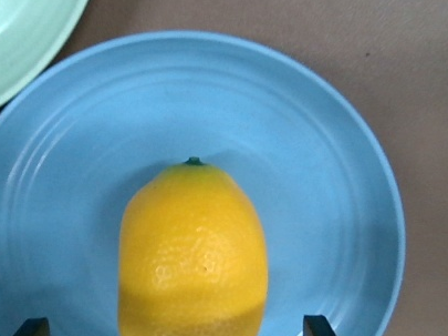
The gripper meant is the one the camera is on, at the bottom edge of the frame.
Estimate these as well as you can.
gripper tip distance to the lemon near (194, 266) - 26 millimetres
